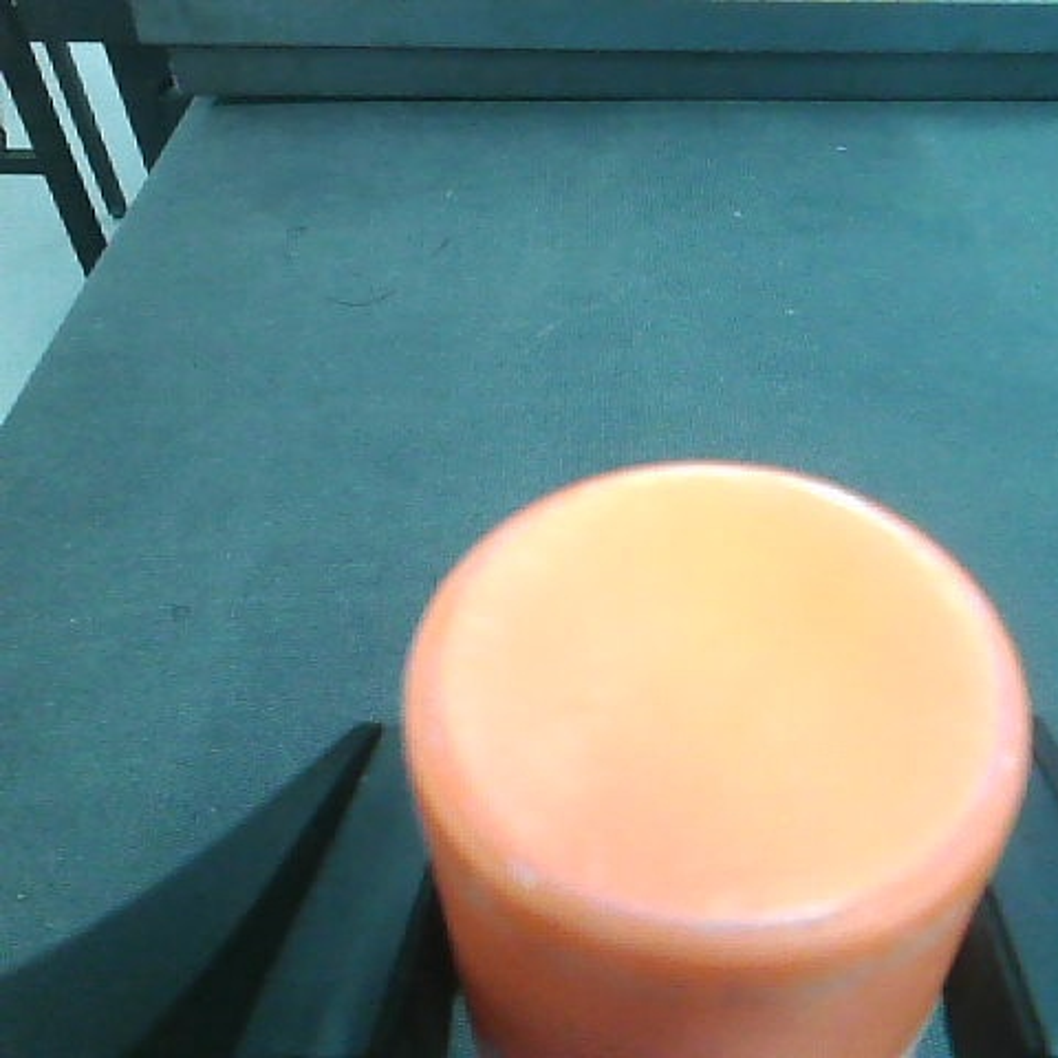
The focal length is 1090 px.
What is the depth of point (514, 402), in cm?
59.3
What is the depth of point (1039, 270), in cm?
70.7
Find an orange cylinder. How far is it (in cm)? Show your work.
Location: (717, 662)
Edge pixels: (408, 759), (1030, 759)
Apparent size = 1030 - 408 = 622 px
Physical size ≈ 4.5 cm
Distance from the camera = focal length × physical size / apparent size = 1090 × 4.5 / 622 = 7.9 cm
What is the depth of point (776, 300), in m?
0.672
